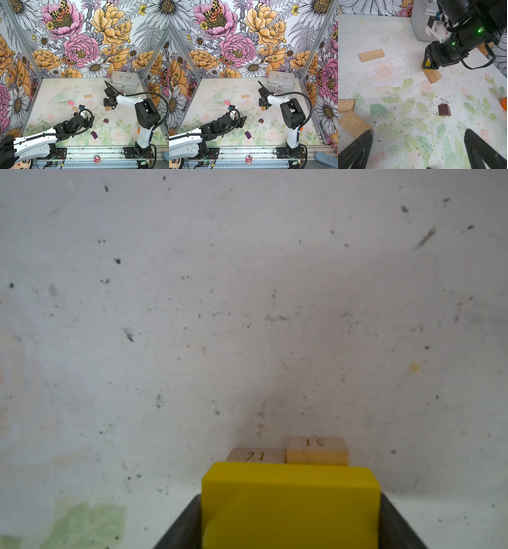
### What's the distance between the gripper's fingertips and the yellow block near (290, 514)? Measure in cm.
1.3

